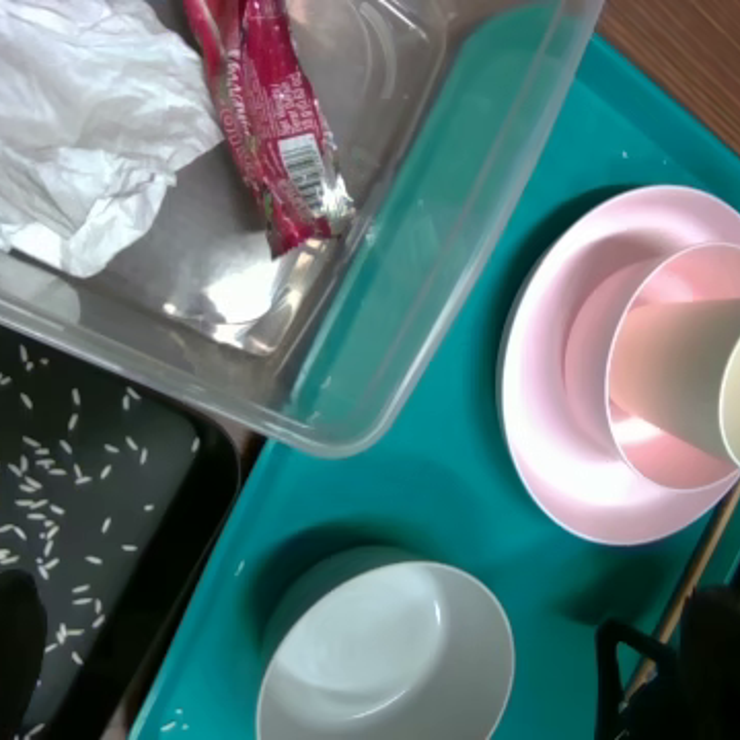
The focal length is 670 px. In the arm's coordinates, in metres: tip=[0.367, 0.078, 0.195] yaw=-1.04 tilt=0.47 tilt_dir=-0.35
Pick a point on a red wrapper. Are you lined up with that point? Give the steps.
Red wrapper: at (260, 124)
Going straight down, the gripper lands at: (189, 379)
Offset right in the picture ≈ 0.027 m
Offset up in the picture ≈ 0.100 m
Picture right, in the arm's axes = (cos(yaw), sin(yaw)) = (cos(-1.04), sin(-1.04)) = (0.506, -0.862)
Picture up, in the arm's axes = (-sin(yaw), cos(yaw)) = (0.862, 0.506)
Move = offset right × picture right + offset up × picture up = 0.027 × (0.506, -0.862) + 0.100 × (0.862, 0.506) = (0.100, 0.027) m
Goal = tip + move = (0.367, 0.078) + (0.100, 0.027) = (0.467, 0.105) m
Length of the move = √(0.100² + 0.027²) = 0.104 m
Lined up (within 0.02 m)? 0.104 ≥ 0.02, so no
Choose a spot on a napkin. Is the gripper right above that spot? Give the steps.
Napkin: at (17, 103)
Going straight down, the gripper lands at: (189, 379)
Offset right in the picture ≈ -0.052 m
Offset up in the picture ≈ 0.095 m
Picture right, in the arm's axes = (cos(yaw), sin(yaw)) = (cos(-1.04), sin(-1.04)) = (0.506, -0.862)
Picture up, in the arm's axes = (-sin(yaw), cos(yaw)) = (0.862, 0.506)
Move = offset right × picture right + offset up × picture up = -0.052 × (0.506, -0.862) + 0.095 × (0.862, 0.506) = (0.056, 0.093) m
Goal = tip + move = (0.367, 0.078) + (0.056, 0.093) = (0.423, 0.171) m
Length of the move = √(0.056² + 0.093²) = 0.109 m
Lined up (within 0.02 m)? 0.109 ≥ 0.02, so no
